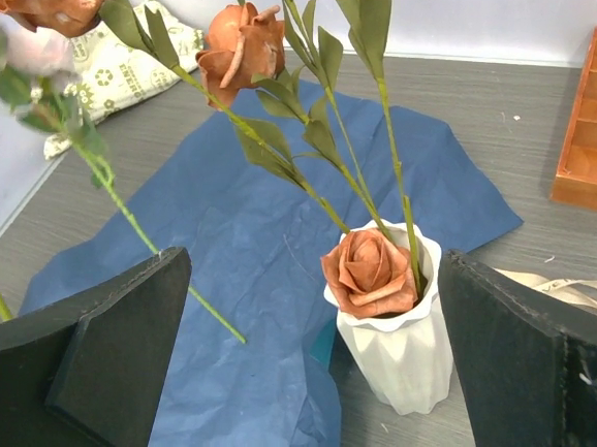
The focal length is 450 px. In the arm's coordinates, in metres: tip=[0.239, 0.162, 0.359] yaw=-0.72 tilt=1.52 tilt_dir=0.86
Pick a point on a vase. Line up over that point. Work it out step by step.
Vase: pixel (399, 346)
Where the gripper would land: (404, 439)
Error right in the picture ≈ 0.017 m
Error up in the picture ≈ 0.017 m
Picture right, in the arm's axes = (cos(yaw), sin(yaw)) = (cos(-0.72), sin(-0.72)) = (0.752, -0.659)
Picture up, in the arm's axes = (-sin(yaw), cos(yaw)) = (0.659, 0.752)
Move = error right · picture right + error up · picture up = 0.017 · (0.752, -0.659) + 0.017 · (0.659, 0.752) = (0.024, 0.002) m
Goal = tip + move = (0.239, 0.162) + (0.024, 0.002) = (0.263, 0.164) m
Length of the move = √(0.024² + 0.002²) = 0.024 m
Already lined up (within 0.02 m)? 0.024 ≥ 0.02, so no
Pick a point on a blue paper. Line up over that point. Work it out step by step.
Blue paper: pixel (249, 394)
Where the gripper would land: (404, 439)
Error right in the picture ≈ -0.157 m
Error up in the picture ≈ 0.050 m
Picture right, in the arm's axes = (cos(yaw), sin(yaw)) = (cos(-0.72), sin(-0.72)) = (0.752, -0.659)
Picture up, in the arm's axes = (-sin(yaw), cos(yaw)) = (0.659, 0.752)
Move = error right · picture right + error up · picture up = -0.157 · (0.752, -0.659) + 0.050 · (0.659, 0.752) = (-0.085, 0.141) m
Goal = tip + move = (0.239, 0.162) + (-0.085, 0.141) = (0.154, 0.303) m
Length of the move = √((-0.085)² + 0.141²) = 0.165 m
Already lined up (within 0.02 m)? 0.165 ≥ 0.02, so no
